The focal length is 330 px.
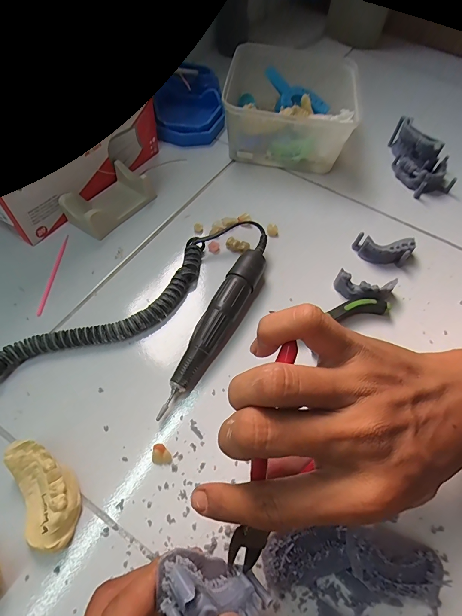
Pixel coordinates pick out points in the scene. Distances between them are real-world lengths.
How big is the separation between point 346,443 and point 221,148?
0.397 m

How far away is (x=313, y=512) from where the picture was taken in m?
0.156

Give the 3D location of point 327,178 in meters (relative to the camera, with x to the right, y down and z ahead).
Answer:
(0.121, -0.161, 0.414)

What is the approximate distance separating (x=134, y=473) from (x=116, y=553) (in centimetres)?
4.7

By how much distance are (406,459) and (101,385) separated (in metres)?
0.221

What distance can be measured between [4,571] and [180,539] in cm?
10.9

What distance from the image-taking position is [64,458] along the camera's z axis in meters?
0.243

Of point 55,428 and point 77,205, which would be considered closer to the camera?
point 55,428

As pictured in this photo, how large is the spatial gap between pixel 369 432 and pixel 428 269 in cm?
26.8

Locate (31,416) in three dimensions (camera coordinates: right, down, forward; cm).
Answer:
(-15.5, 8.4, 25.7)

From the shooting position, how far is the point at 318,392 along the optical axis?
0.152 m

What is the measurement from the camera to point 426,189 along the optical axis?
39.7 cm

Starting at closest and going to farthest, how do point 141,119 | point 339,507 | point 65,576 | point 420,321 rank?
point 339,507 < point 65,576 < point 420,321 < point 141,119

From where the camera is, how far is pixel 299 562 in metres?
0.212

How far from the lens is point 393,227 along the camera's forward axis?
0.390 meters

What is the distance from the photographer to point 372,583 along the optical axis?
0.676 ft

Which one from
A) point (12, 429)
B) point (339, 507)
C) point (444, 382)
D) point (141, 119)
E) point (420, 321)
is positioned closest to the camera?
point (339, 507)

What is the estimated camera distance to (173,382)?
0.855 feet

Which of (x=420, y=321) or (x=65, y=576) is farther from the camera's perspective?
(x=420, y=321)

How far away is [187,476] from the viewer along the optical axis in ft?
0.796

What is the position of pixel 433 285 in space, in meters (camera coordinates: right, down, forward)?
(0.209, -0.024, 0.342)

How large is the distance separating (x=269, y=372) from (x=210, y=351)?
0.424 ft

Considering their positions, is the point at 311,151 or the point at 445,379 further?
the point at 311,151
